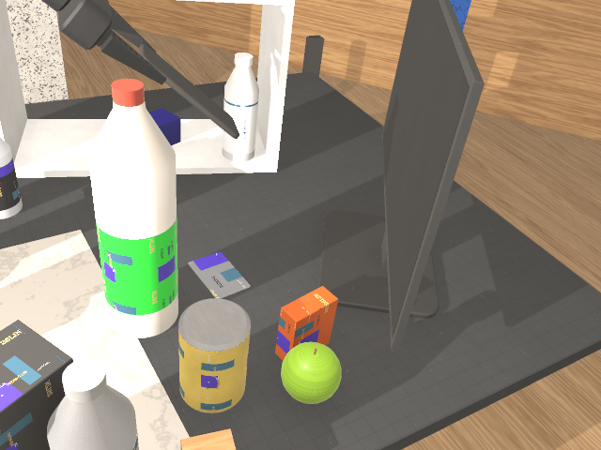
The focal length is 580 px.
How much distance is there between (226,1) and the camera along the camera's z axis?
0.849 metres

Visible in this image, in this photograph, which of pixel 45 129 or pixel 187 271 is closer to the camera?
pixel 187 271

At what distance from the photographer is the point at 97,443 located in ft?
1.420

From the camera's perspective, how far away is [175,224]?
2.135ft

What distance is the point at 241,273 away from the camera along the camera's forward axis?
82.3cm

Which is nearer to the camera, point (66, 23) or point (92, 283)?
point (66, 23)

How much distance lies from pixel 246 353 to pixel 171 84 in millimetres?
345

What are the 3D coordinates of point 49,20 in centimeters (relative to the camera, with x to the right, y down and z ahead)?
(-106.4, -86.9, 244.6)

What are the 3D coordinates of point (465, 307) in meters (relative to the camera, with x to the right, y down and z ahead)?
(0.233, 0.116, 0.819)

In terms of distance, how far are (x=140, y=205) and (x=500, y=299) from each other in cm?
53.3

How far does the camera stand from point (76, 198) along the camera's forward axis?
920mm

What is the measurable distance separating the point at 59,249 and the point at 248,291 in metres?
0.276

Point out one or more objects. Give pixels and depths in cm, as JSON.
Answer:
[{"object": "box", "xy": [306, 321], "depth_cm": 66.4}, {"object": "bottle", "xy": [135, 216], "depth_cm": 59.8}, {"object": "card", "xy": [219, 275], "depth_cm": 81.3}]

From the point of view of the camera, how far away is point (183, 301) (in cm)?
76.6

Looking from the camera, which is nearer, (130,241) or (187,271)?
(130,241)

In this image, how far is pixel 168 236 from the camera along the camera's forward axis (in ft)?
2.107

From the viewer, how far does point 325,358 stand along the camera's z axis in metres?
0.636

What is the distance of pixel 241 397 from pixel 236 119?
50.8cm
